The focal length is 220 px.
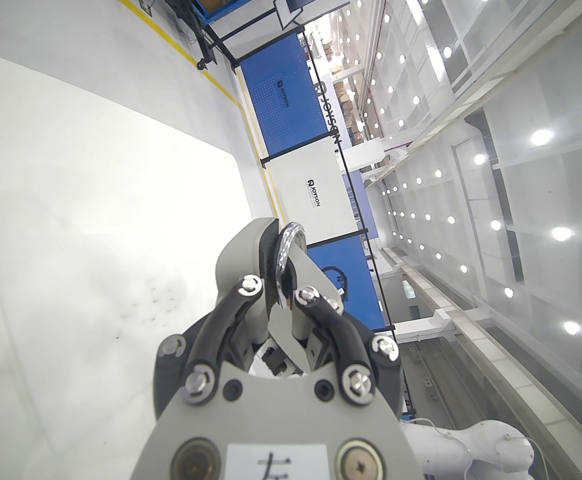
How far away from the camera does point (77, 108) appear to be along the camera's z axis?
10.01 inches

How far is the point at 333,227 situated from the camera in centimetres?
300.4

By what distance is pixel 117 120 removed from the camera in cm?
30.9

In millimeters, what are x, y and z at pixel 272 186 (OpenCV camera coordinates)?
(-158, -782, 3200)

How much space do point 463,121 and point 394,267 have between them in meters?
4.816

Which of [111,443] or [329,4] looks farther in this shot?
[329,4]

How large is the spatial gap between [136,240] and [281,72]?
335.7 centimetres

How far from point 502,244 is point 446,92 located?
149.11 inches

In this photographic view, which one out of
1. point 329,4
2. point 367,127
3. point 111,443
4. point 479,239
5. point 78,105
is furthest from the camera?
point 367,127

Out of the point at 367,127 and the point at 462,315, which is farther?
the point at 367,127

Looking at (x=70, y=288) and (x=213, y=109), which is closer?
(x=70, y=288)

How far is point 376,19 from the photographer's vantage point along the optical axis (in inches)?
229.61

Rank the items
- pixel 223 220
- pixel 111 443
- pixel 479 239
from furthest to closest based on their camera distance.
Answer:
pixel 479 239
pixel 223 220
pixel 111 443

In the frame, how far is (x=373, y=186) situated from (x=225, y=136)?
7209 mm

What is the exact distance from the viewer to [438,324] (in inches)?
233.66

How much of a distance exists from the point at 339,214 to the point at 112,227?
2.869 m

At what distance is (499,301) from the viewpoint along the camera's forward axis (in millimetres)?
5097

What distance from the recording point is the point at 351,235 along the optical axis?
2.924m

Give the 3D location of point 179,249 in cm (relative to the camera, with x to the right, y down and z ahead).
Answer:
(-18.0, 1.6, 37.5)

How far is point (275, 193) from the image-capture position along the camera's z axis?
3.207 metres

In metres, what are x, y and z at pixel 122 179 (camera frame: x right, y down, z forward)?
(-0.229, -0.086, 0.300)

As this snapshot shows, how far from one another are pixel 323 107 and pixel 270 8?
1197 mm

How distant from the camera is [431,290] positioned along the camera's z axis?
261.52 inches
